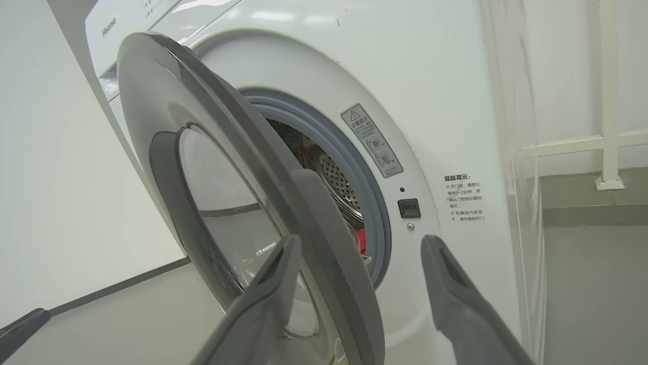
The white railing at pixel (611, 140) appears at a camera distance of 28 in.
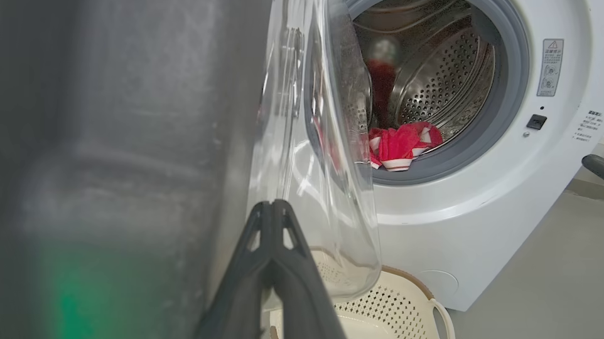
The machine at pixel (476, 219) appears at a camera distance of 21 in.
